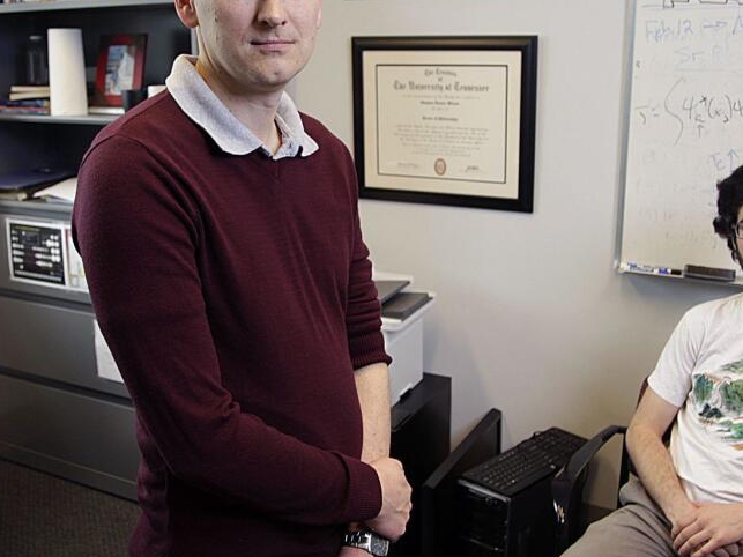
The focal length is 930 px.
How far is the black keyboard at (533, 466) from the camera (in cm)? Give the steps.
Opposite edges: (462, 480), (588, 440)
Actual size: about 34.4 cm
Apparent size = sqrt((588 - 462)^2 + (480 - 440)^2) = 132 px
Distance from the camera = focal length * actual size / apparent size = 930 * 34.4 / 132 = 242.4 cm
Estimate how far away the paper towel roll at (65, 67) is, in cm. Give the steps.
Opposite edges: (65, 28), (69, 117)
Actual size: about 28.2 cm
Apparent size = sqrt((69 - 65)^2 + (117 - 28)^2) = 89 px
Distance from the camera = focal length * actual size / apparent size = 930 * 28.2 / 89 = 294.7 cm
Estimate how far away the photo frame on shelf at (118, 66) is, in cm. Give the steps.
Opposite edges: (123, 34), (117, 107)
Actual size: about 24.3 cm
Apparent size = sqrt((123 - 117)^2 + (107 - 34)^2) = 73 px
Distance from the camera = focal length * actual size / apparent size = 930 * 24.3 / 73 = 309.6 cm
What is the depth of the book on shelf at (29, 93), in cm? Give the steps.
Opposite edges: (9, 92), (49, 93)
Actual size: about 13.5 cm
Apparent size = sqrt((49 - 9)^2 + (93 - 92)^2) = 40 px
Distance from the camera = focal length * actual size / apparent size = 930 * 13.5 / 40 = 313.9 cm
